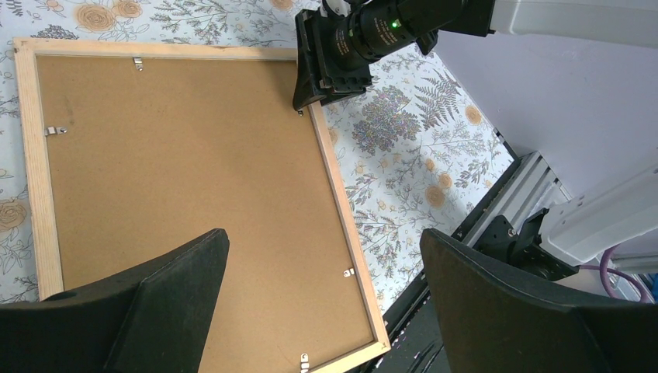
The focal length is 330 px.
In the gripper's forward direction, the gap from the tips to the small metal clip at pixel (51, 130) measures 19.3 cm.
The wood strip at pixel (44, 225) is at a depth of 32.5 cm.
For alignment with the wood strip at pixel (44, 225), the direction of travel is left.
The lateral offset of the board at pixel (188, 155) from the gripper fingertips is 17.1 cm left.
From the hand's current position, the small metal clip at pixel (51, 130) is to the left.
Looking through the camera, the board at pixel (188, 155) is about 40.3 cm away.
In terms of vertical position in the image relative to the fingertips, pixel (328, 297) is further down.
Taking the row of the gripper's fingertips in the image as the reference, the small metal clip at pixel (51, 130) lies above it.
